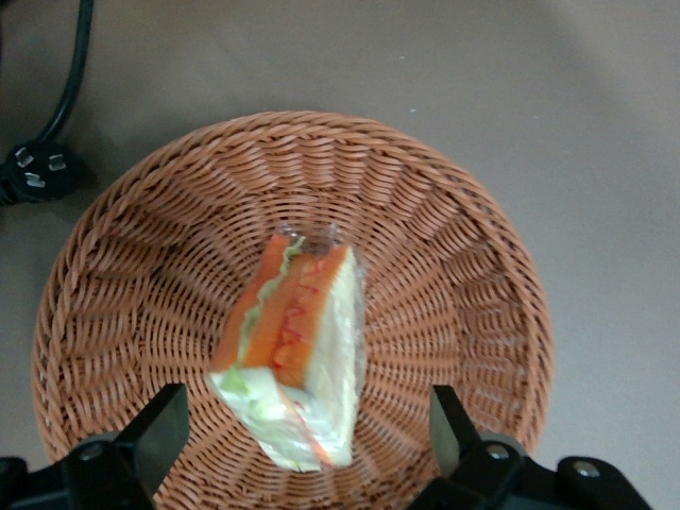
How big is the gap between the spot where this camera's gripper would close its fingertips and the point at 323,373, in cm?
0.9

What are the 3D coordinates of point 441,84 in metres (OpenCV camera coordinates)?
(0.068, -0.121, 0.282)

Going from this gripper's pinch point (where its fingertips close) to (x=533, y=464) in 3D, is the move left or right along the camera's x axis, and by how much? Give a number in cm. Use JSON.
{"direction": "right", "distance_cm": 6.2}

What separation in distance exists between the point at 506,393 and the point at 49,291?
269mm

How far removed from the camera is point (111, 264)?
23.5cm

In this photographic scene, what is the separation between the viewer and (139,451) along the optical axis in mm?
113

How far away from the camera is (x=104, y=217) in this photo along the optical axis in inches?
8.61

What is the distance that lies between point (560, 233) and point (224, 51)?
264mm

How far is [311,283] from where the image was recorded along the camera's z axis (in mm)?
207

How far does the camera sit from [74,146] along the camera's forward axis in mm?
266

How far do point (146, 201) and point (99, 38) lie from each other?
124 millimetres

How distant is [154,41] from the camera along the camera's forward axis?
0.871 ft

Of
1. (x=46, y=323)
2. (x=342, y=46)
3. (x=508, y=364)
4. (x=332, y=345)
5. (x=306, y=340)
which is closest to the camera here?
(x=306, y=340)

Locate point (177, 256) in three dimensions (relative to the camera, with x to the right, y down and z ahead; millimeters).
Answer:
(-106, -3, 263)

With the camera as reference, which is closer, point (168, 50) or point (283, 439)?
point (283, 439)

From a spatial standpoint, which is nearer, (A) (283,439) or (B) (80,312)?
(A) (283,439)

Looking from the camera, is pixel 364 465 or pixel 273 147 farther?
pixel 364 465

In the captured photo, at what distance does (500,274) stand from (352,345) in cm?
9.7

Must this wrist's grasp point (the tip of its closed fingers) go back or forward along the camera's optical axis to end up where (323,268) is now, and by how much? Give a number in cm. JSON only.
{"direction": "forward", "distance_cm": 5.6}

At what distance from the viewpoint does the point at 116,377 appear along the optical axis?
256mm

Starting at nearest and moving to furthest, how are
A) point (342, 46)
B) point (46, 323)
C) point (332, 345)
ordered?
point (332, 345) → point (46, 323) → point (342, 46)

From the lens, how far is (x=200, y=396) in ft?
0.883

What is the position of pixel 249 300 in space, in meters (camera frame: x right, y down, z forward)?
(-0.044, 0.019, 0.195)

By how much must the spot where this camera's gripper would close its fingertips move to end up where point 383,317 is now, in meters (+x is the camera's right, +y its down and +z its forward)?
(0.038, -0.016, 0.105)

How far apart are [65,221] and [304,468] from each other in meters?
0.222

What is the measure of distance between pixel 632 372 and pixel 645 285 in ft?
0.218

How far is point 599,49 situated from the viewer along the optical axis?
0.290 metres
